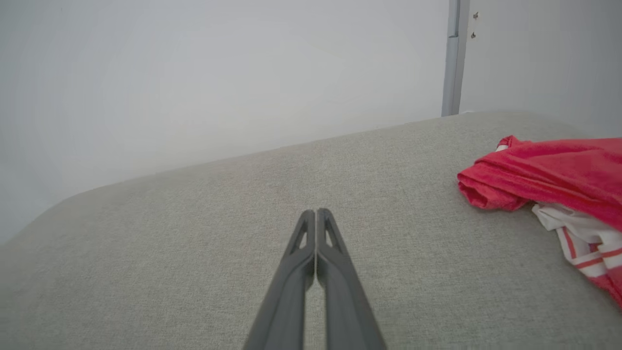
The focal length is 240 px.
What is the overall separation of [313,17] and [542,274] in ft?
1.751

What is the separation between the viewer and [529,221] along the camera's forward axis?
209 millimetres

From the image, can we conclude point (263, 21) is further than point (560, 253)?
Yes

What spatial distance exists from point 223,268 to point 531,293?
25.9 centimetres

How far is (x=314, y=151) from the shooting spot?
403 millimetres

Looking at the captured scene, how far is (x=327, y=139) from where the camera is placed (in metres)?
0.443

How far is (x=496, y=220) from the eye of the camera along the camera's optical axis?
21.8 cm

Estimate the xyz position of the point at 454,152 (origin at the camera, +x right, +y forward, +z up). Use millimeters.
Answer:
(190, 317, 28)

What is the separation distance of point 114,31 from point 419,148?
65.8 cm

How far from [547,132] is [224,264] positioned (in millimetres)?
449

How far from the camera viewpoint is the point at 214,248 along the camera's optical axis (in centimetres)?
26.6

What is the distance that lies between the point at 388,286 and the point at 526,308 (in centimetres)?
9.3

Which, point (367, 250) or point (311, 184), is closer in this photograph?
point (367, 250)

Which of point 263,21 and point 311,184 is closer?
point 311,184

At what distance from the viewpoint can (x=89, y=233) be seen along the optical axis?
368mm

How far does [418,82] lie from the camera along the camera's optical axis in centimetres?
56.0

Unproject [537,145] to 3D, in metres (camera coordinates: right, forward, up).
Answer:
(0.231, 0.237, 0.029)

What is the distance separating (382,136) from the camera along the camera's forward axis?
0.403 metres

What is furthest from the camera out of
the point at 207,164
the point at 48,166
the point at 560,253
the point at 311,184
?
the point at 48,166

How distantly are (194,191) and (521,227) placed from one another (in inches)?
16.09

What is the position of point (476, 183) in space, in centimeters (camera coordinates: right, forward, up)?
(16.2, 23.2, -0.9)

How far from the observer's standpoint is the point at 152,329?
8.37 inches

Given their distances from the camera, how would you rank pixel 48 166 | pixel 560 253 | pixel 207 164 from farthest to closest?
pixel 48 166, pixel 207 164, pixel 560 253
